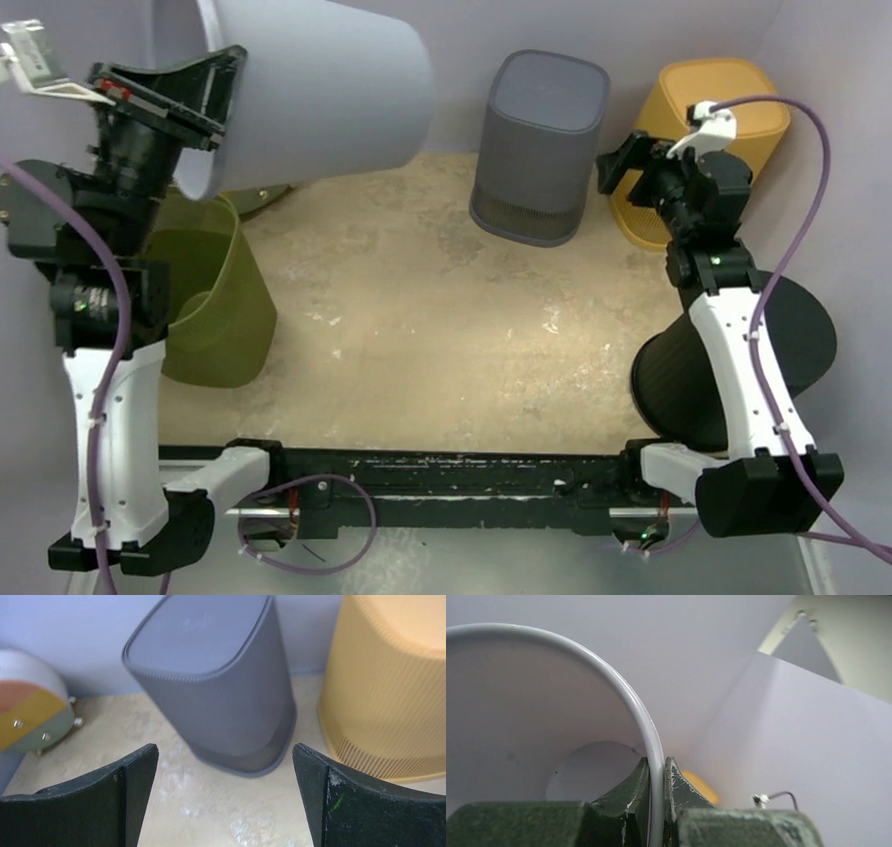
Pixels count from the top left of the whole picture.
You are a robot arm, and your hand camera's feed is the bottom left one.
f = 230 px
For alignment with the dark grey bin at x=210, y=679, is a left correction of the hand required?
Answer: Yes.
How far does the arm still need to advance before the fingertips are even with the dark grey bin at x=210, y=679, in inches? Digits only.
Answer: 4.9
